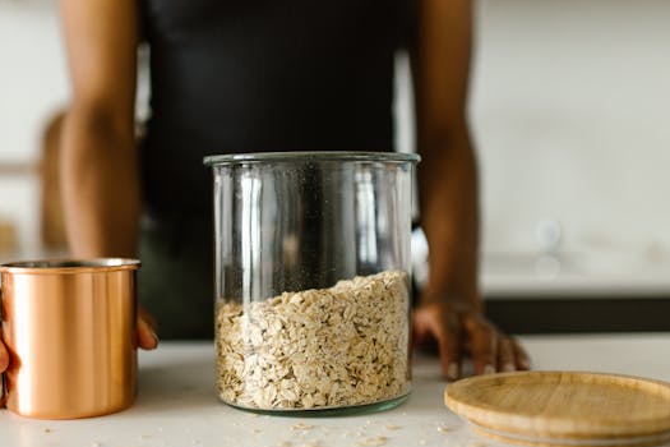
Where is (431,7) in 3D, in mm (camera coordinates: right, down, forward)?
(127, -284, 1186)

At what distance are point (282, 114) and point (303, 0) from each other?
0.14m

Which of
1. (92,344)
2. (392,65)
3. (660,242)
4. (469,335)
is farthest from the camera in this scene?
(660,242)

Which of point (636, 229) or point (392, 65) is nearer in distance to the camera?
point (392, 65)

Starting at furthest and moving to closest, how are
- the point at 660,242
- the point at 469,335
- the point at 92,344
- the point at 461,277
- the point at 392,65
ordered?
the point at 660,242
the point at 392,65
the point at 461,277
the point at 469,335
the point at 92,344

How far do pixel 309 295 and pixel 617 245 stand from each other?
178cm

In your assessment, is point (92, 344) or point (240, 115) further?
point (240, 115)

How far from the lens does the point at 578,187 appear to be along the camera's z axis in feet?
7.46

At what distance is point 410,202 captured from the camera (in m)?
0.71

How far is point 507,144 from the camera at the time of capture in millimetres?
2257

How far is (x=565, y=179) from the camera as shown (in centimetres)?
227

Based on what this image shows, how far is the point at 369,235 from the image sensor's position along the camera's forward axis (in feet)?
2.18

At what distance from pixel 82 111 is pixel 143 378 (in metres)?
0.38

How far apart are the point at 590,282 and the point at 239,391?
1191 millimetres

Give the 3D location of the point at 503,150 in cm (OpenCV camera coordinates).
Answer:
(42, -18, 226)

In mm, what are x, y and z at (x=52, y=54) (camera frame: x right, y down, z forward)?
(-698, -418, 2205)

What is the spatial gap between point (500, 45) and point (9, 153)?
1.25 meters

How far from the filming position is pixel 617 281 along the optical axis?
171 cm

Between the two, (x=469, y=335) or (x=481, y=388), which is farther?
(x=469, y=335)

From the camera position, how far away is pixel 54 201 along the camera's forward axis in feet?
6.96

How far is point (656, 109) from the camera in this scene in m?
2.27

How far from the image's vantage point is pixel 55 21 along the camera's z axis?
86.6 inches

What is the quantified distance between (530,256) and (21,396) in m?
1.76
